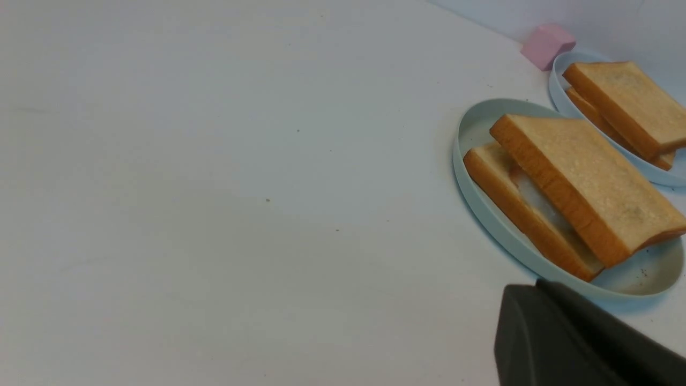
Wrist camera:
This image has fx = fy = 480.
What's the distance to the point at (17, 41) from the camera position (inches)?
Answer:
10.7 in
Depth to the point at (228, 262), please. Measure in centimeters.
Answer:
22.8 cm
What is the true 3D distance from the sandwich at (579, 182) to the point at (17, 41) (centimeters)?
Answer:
33.6 cm
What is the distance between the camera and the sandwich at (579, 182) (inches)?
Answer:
11.7 in
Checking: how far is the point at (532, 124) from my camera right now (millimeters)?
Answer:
321 mm
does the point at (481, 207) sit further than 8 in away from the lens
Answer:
yes
